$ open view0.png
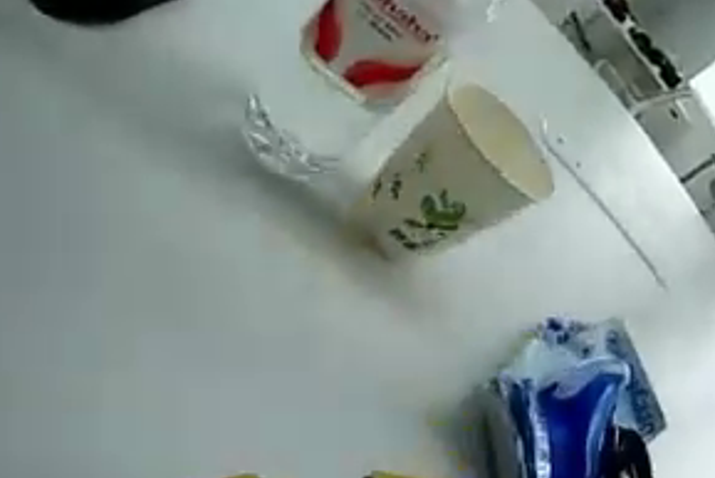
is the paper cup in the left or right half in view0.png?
right
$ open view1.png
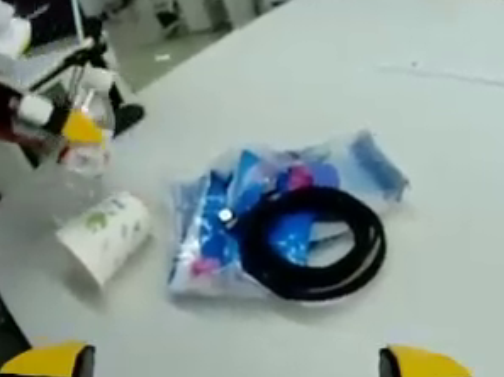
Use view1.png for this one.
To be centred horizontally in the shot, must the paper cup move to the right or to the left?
right
